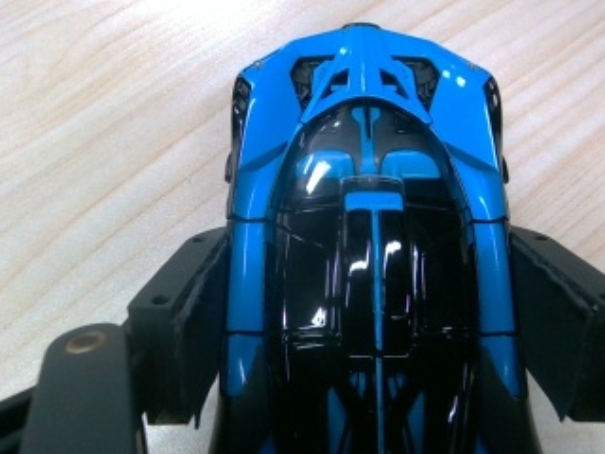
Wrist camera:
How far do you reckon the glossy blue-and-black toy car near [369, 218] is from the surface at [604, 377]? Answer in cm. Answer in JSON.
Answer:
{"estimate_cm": 4.6}
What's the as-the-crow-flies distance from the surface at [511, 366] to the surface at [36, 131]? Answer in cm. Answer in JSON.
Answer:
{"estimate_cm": 14.5}
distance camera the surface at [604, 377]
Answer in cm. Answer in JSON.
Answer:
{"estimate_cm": 6.2}
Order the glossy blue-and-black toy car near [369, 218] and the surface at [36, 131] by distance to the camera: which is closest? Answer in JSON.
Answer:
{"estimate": "glossy blue-and-black toy car near [369, 218]"}
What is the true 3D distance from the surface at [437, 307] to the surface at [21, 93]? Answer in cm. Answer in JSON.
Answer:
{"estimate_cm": 14.3}
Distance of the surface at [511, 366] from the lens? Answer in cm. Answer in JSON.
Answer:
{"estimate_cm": 7.3}
